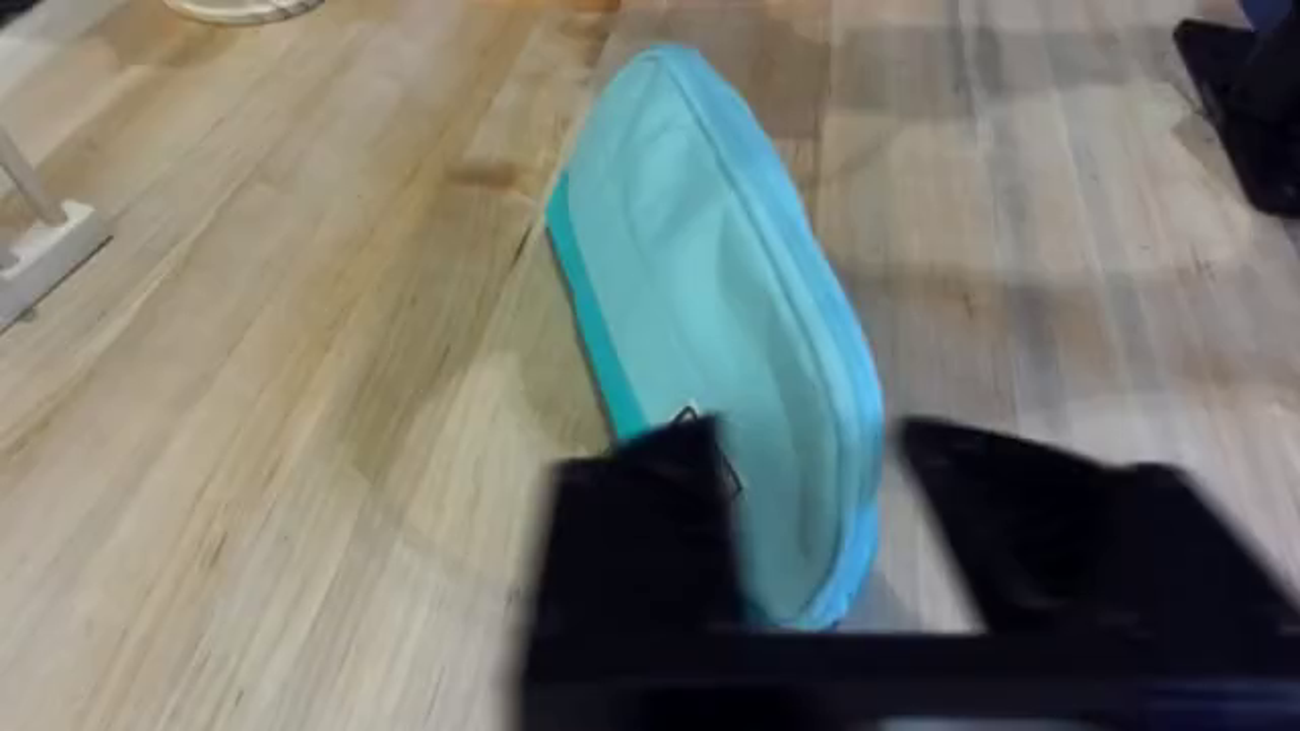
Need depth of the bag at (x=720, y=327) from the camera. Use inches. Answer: roughly 9.2 in
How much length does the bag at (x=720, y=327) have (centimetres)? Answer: roughly 20.5 cm
